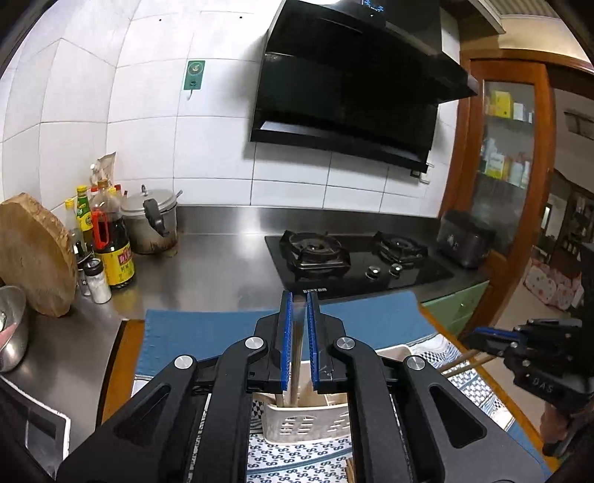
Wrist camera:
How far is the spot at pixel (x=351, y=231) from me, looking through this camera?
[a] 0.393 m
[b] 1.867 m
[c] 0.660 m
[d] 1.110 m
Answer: d
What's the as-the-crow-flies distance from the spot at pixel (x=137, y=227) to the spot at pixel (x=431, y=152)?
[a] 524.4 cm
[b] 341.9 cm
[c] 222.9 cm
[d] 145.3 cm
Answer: d
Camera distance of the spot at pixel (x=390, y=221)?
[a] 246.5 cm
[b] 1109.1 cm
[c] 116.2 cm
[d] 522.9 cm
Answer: c
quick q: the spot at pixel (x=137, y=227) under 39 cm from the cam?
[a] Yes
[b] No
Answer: b
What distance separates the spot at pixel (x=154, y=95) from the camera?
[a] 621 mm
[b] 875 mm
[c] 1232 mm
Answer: a
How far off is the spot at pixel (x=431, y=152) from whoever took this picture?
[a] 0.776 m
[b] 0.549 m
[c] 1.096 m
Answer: c
